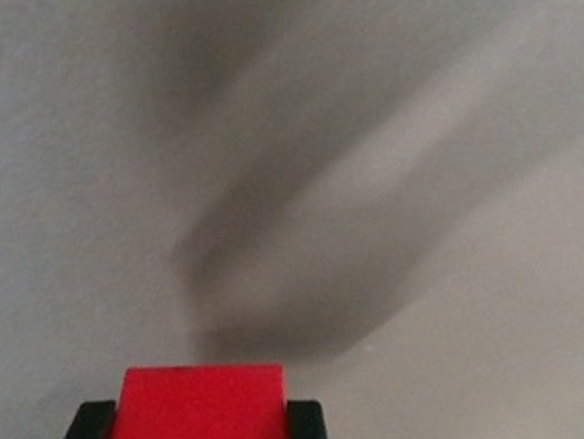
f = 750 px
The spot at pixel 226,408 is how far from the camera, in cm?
Roughly 15.7 cm from the viewpoint.

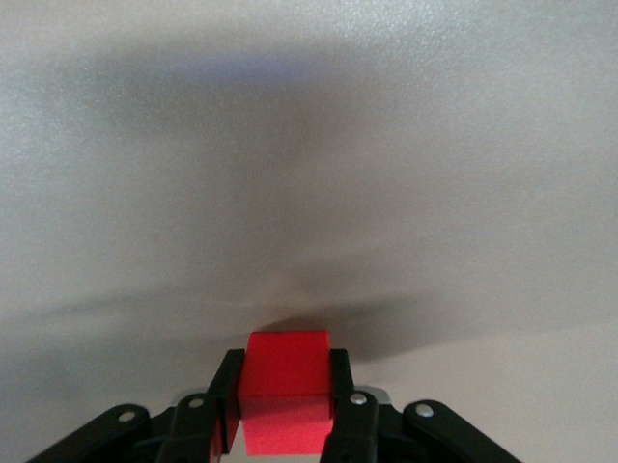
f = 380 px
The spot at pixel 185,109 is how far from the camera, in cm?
Roughly 12.8 cm from the viewpoint.

